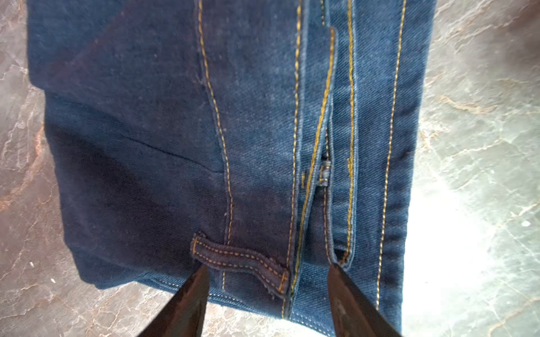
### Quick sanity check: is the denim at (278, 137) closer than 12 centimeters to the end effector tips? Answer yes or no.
yes

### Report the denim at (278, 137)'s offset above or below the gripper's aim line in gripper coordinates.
6.0 centimeters up

